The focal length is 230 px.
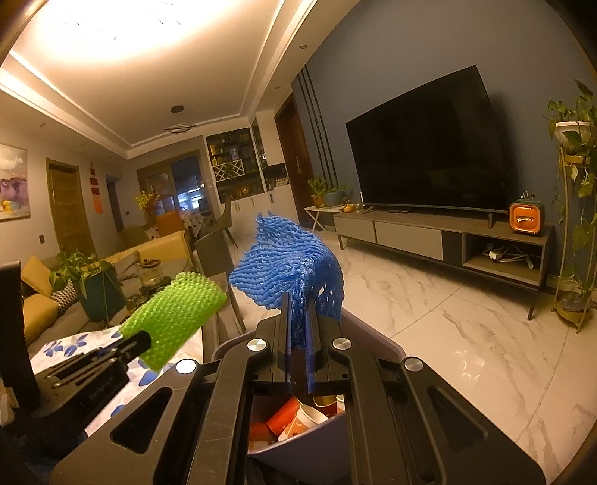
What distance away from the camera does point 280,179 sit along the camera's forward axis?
14.897 feet

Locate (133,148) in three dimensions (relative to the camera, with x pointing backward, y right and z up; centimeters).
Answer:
(-373.9, -356.4, 209.0)

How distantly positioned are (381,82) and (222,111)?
3445 millimetres

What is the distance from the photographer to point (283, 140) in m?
4.12

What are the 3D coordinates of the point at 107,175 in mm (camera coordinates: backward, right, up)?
(-3317, -3839, 1406)

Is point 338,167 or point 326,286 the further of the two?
point 338,167

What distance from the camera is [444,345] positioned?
0.78m

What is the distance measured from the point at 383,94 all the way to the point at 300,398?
6.793 feet

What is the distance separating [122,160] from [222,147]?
2.32 m

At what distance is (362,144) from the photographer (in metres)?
1.88

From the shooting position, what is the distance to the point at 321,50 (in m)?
2.00

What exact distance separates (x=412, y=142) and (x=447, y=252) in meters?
0.81

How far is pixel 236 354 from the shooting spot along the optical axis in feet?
0.24

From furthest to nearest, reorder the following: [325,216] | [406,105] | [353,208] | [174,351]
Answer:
[325,216]
[353,208]
[406,105]
[174,351]

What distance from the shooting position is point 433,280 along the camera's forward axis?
130.3 centimetres

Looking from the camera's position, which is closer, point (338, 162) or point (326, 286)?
point (326, 286)

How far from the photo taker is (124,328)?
0.509 feet

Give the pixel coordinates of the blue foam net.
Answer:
(287, 269)
